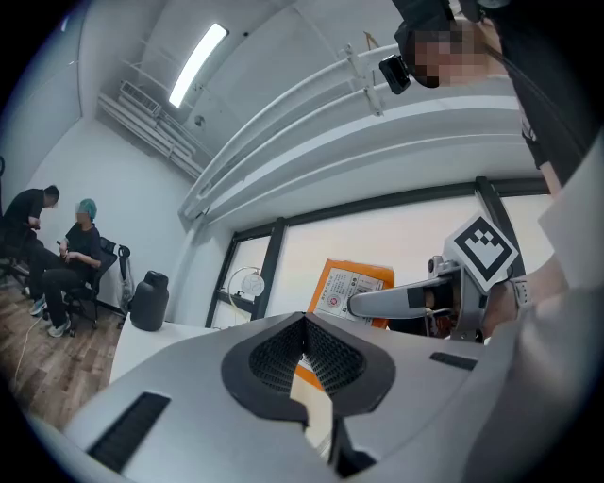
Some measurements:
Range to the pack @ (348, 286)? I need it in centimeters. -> 16.0 centimeters
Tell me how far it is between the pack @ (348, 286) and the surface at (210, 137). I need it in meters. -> 3.182 meters
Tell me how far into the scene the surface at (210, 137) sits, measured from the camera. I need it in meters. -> 1.984 meters
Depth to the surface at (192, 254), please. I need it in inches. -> 81.1 inches
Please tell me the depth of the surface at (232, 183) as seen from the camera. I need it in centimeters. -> 132.5 centimeters
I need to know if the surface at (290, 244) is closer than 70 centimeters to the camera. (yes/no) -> No
